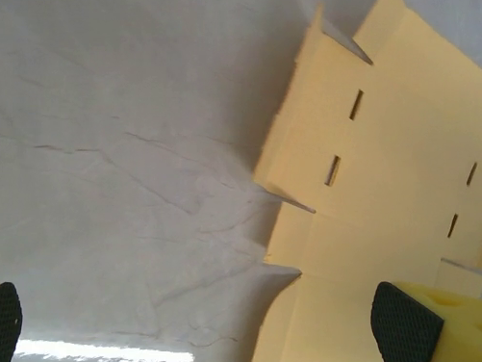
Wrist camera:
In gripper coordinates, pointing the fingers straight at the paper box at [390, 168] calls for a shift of 0.14 m to the right and 0.05 m down.
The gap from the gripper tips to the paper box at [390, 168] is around 0.23 m.
